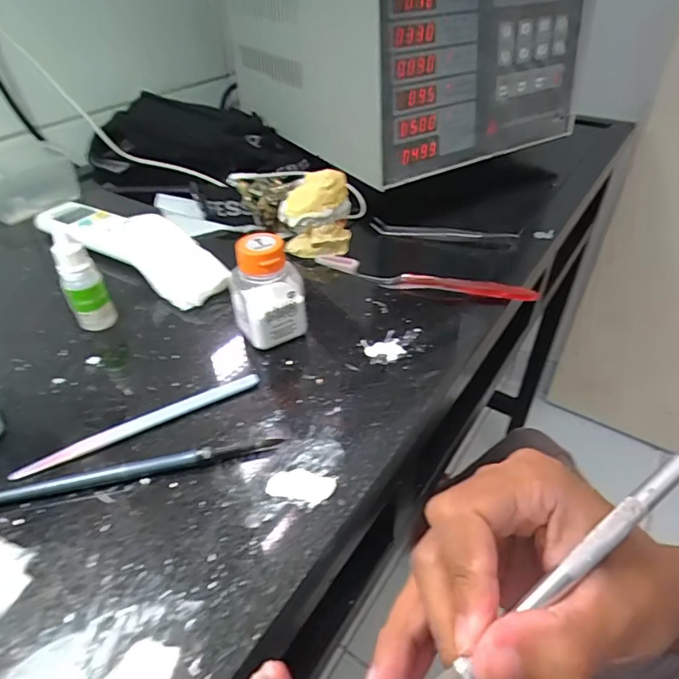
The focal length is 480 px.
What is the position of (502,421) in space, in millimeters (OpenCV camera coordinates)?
(362, 182, 1070)

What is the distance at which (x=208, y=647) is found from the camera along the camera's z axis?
0.20m

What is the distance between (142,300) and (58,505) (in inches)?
9.01

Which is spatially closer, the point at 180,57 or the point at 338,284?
the point at 338,284

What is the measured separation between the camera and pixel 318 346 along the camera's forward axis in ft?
1.11

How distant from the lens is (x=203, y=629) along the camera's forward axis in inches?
7.95

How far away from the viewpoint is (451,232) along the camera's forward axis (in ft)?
1.58

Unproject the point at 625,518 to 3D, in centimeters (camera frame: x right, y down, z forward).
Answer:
(10.2, 6.4, 17.2)

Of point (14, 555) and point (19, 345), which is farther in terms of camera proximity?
point (19, 345)

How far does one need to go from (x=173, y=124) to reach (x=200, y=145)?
0.04 m

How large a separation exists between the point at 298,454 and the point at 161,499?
0.07 metres

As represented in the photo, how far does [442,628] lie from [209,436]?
6.55 inches

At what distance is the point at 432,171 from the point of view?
1.810 feet

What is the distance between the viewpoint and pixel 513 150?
603mm

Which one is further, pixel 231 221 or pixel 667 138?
pixel 667 138

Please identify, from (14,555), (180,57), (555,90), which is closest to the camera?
(14,555)

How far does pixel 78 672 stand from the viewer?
19.0 cm

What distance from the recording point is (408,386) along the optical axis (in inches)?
11.99

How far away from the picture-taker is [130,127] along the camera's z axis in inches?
24.13

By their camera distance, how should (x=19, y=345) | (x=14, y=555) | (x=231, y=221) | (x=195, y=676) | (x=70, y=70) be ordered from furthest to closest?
(x=70, y=70)
(x=231, y=221)
(x=19, y=345)
(x=14, y=555)
(x=195, y=676)

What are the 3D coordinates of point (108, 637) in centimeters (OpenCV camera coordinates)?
(-9.6, 12.4, 19.9)

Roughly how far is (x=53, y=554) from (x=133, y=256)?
0.24m

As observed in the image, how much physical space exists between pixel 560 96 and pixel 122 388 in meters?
0.63
